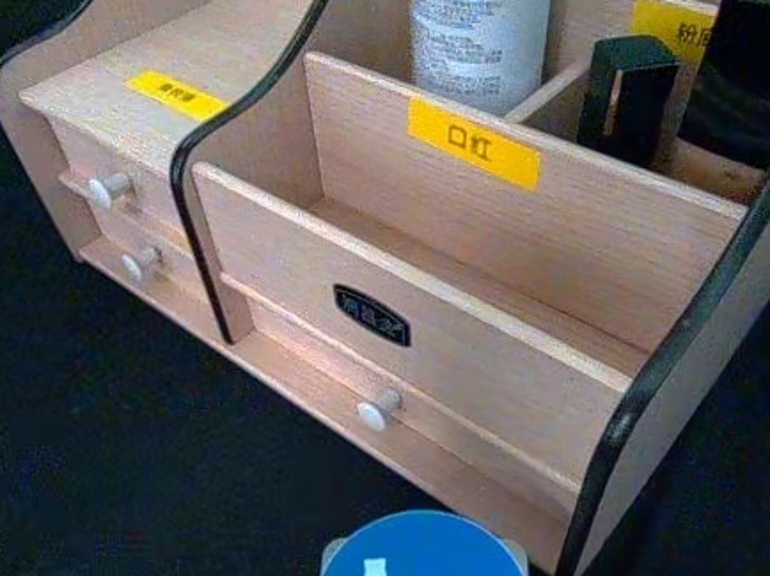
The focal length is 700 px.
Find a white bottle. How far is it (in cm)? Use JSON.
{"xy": [479, 15], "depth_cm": 20.9}
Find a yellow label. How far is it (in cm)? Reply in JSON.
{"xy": [435, 126], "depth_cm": 22.5}
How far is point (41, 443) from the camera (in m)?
0.275
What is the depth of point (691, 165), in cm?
20.0
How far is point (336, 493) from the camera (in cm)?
25.6
